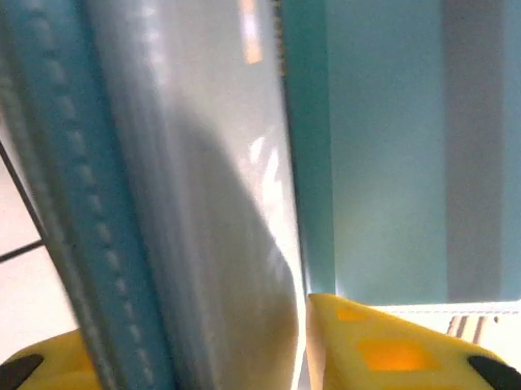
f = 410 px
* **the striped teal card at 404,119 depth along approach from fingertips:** 0.025 m.
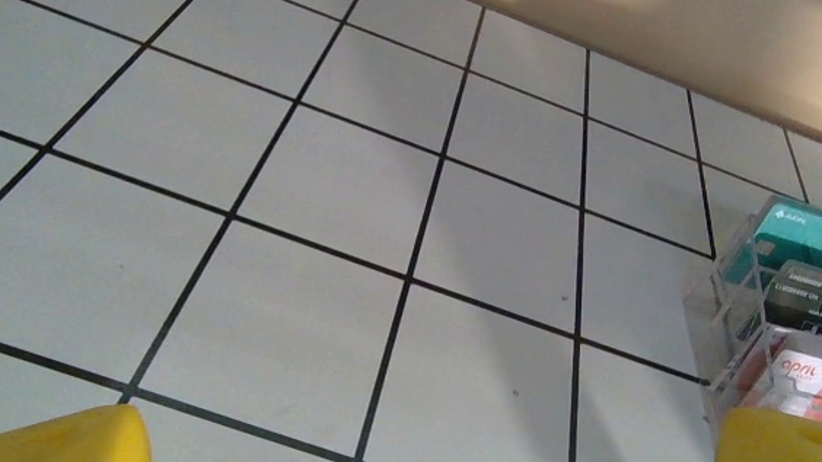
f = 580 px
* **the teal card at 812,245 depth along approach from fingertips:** 0.218 m.
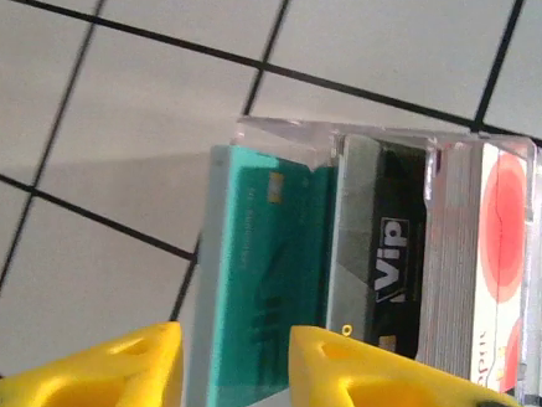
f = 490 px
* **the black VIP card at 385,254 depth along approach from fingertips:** 0.071 m.
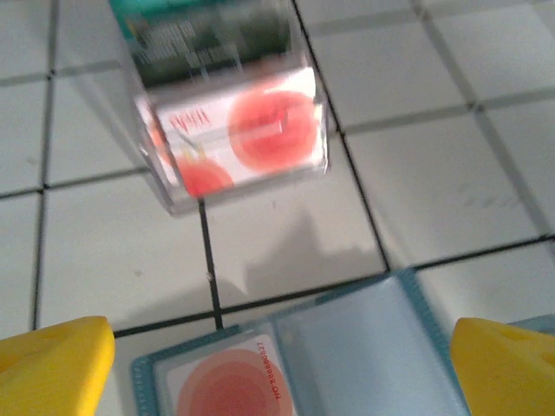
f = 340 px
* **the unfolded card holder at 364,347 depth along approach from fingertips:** 0.057 m.
